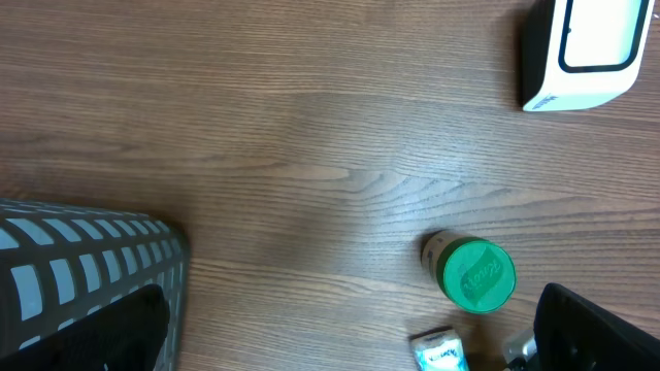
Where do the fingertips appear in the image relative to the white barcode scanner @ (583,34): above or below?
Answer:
Below
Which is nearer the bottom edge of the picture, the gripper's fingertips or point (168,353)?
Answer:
Point (168,353)
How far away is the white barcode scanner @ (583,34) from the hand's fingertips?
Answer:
36.3 centimeters
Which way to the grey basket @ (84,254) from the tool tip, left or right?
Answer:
Left
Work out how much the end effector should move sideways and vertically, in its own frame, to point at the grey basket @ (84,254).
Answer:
Left: 14.8 centimeters / down: 5.3 centimeters
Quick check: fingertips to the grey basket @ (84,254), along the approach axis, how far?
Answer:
9.1 centimeters
